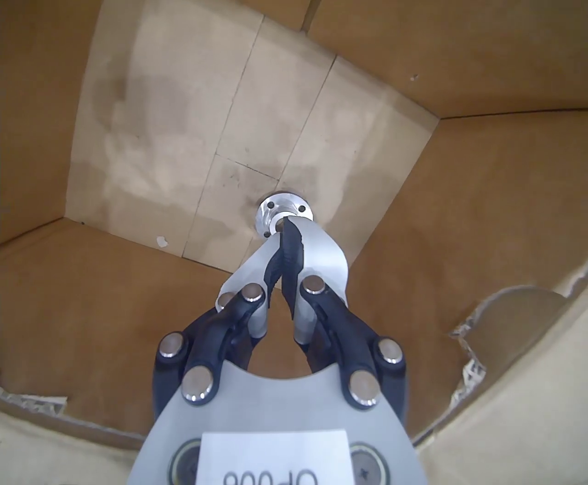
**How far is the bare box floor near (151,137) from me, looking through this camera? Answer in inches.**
approximately 7 in

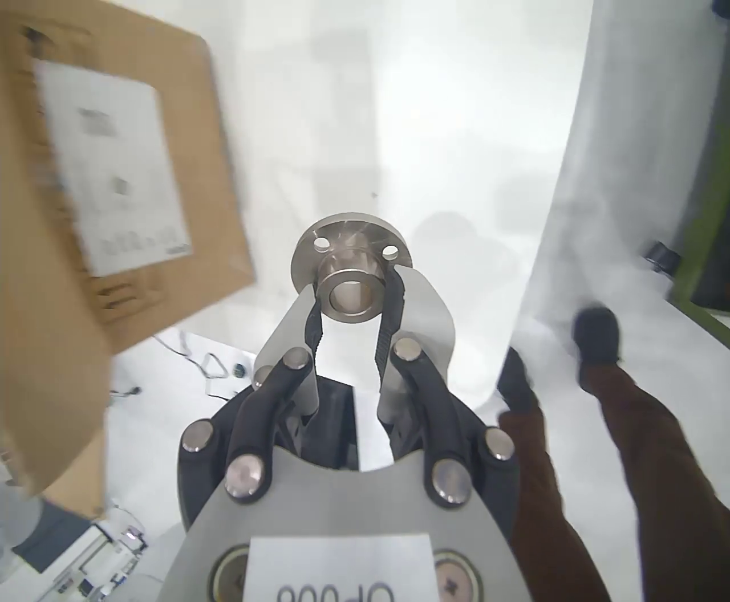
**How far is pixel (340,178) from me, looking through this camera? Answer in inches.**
approximately 9 in

